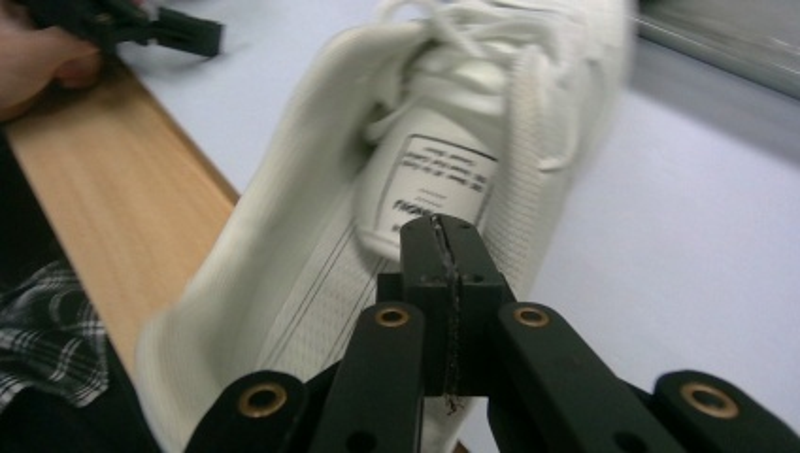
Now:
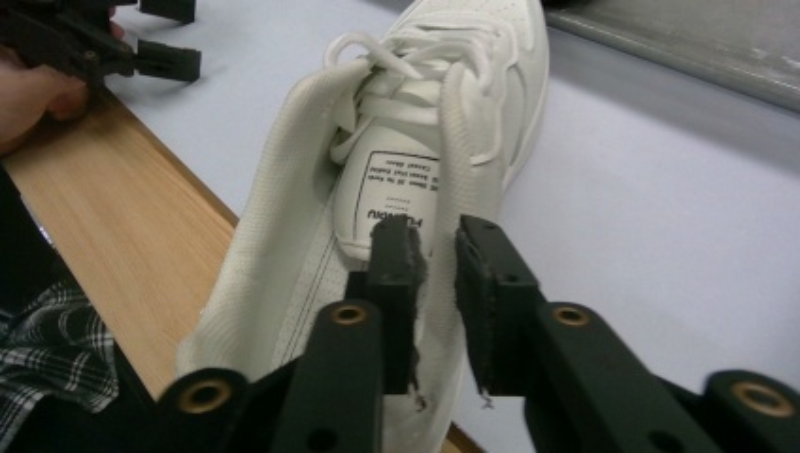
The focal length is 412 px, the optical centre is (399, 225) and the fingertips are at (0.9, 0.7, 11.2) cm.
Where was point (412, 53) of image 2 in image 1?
[476, 28]
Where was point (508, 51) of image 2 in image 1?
[588, 44]
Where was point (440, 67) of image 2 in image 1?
[506, 49]
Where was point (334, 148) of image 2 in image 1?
[370, 124]
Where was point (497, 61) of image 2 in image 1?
[576, 51]
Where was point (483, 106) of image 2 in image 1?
[560, 100]
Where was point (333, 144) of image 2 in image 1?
[368, 120]
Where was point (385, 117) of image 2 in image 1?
[433, 98]
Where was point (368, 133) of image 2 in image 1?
[411, 113]
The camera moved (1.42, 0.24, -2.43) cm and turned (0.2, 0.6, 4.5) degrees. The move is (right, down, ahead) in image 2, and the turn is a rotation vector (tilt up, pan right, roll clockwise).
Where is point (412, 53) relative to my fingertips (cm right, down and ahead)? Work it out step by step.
Same point in image 1: (476, 28)
Lens distortion: small
Corrected for the turn = (476, 28) rotated by (-0.2, -0.6, -4.5) degrees = (456, 25)
Parallax in x = 456 - 412 = 44 px
Pixels from centre = 456 - 399 = 57 px
Depth = (focal length * move right - pixels from centre * move ahead) / parallax = (412 * 1.42 - 57 * (-2.43)) / 44 = (585.04 - (-138.51)) / 44 = 723.55 / 44 = 16.4 cm
Right of the camera = (x - centre x) * depth / focal length = (412 - 399) * 16.4 / 412 = 0.5 cm
Down from the camera = (y - centre y) * depth / focal length = (53 - 225) * 16.4 / 412 = -6.8 cm
From the fingertips = (right, down, depth) - fingertips = (0.5, -6.8, 16.4) - (0.9, 0.7, 11.2) = (-0.4, -7.5, 5.2) cm
Between the fingers? no
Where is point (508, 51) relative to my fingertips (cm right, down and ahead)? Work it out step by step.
Same point in image 1: (588, 44)
Lens distortion: small
Corrected for the turn = (588, 44) rotated by (-0.2, -0.6, -4.5) degrees = (568, 33)
Parallax in x = 568 - 508 = 60 px
Pixels from centre = 568 - 399 = 169 px
Depth = (focal length * move right - pixels from centre * move ahead) / parallax = (412 * 1.42 - 169 * (-2.43)) / 60 = (585.04 - (-410.67)) / 60 = 995.71 / 60 = 16.6 cm
Right of the camera = (x - centre x) * depth / focal length = (508 - 399) * 16.6 / 412 = 4.4 cm
Down from the camera = (y - centre y) * depth / focal length = (51 - 225) * 16.6 / 412 = -7.0 cm
From the fingertips = (right, down, depth) - fingertips = (4.4, -7.0, 16.6) - (0.9, 0.7, 11.2) = (3.5, -7.7, 5.4) cm
Between the fingers? no
